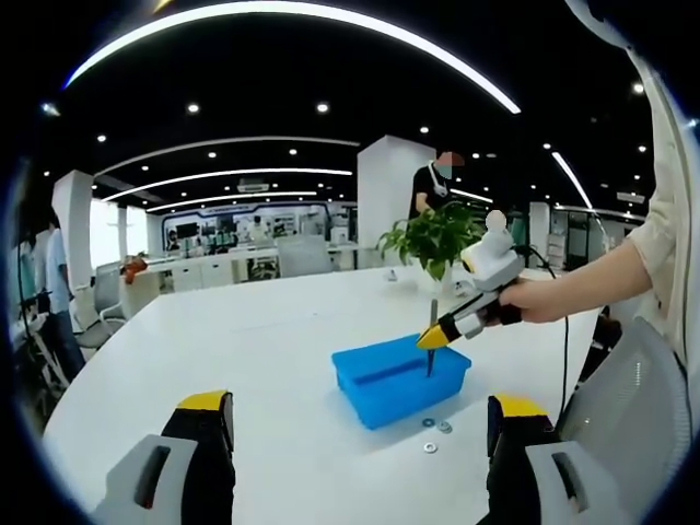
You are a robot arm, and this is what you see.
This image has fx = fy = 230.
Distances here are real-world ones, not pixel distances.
Distance of the spot at pixel (464, 462) relative to the spot at pixel (454, 221)? Close to 0.69m.
Is it the case that the spot at pixel (328, 174) is closer to the camera than the spot at pixel (283, 412)? Yes or no? no
Could you work out the distance between the spot at pixel (224, 221) and the spot at pixel (328, 174)? Looks like 2.58m.
